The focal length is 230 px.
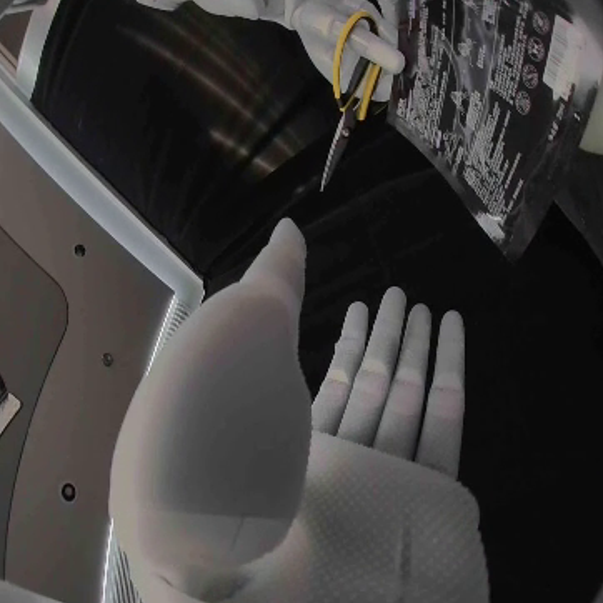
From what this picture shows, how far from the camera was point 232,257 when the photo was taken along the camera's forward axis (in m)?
1.548

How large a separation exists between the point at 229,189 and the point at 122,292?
866mm

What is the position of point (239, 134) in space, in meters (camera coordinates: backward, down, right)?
(-1.061, -0.725, -0.319)

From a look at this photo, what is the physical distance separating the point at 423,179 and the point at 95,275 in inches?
70.86

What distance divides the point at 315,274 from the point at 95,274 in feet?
4.331

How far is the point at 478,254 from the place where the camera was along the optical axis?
561 millimetres

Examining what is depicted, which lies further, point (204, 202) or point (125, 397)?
point (204, 202)

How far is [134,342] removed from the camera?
114.3 cm

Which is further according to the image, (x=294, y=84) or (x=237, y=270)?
(x=237, y=270)

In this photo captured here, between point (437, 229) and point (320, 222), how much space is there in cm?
58.5

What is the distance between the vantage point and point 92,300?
974mm

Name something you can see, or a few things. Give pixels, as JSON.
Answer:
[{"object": "packet", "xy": [485, 92]}]

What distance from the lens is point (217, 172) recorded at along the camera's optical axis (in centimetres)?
119.3

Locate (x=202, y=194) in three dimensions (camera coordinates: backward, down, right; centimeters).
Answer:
(-128.0, -55.5, -61.4)

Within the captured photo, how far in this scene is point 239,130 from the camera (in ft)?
3.437

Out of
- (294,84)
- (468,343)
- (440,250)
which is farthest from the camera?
(294,84)

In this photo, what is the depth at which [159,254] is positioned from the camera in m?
1.439

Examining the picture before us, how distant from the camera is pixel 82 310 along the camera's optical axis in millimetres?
907
